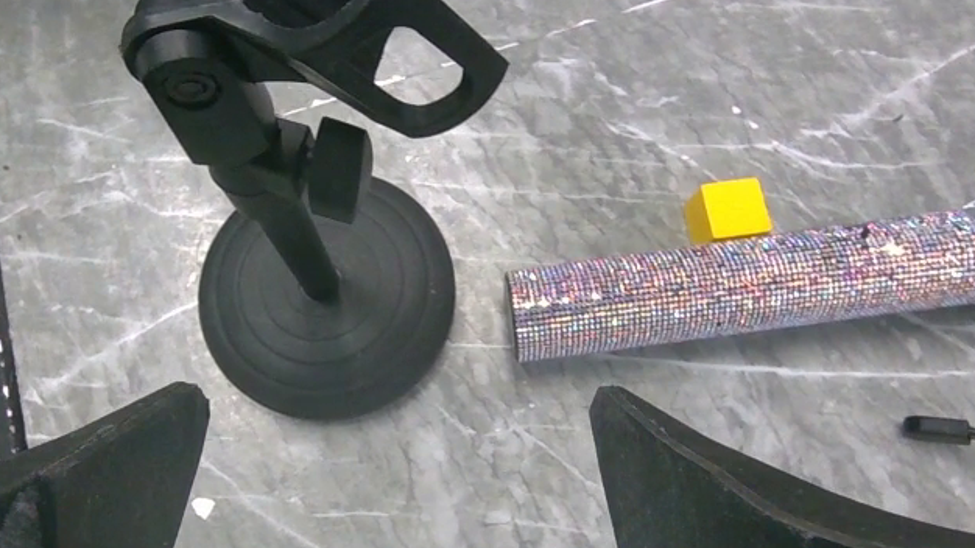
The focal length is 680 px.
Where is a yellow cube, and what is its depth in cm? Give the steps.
Pixel: (725, 210)
Edge pixels: (722, 181), (730, 239)
Span in pixels = √((730 − 722)² + (239 − 181)²) = 59 px
Actual span ≈ 2.6 cm
Depth = focal length × actual span ÷ span in pixels = 680 × 2.6 ÷ 59 = 30.0 cm
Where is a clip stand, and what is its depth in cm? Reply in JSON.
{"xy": [330, 288], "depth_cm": 28.5}
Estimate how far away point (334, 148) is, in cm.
16.3
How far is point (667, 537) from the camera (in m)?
0.105
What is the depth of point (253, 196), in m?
0.179
